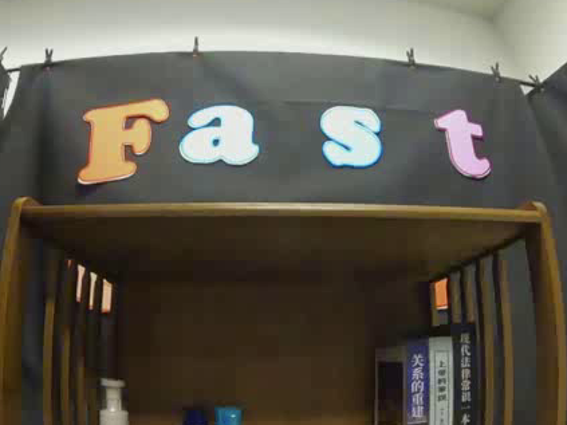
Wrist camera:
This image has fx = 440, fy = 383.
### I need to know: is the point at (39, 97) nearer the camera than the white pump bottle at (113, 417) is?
No.

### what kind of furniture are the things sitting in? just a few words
a brown wooden shelf

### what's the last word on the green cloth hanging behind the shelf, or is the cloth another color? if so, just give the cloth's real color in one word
black

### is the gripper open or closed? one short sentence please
i can't tell, since no gripper is visible in the photo.

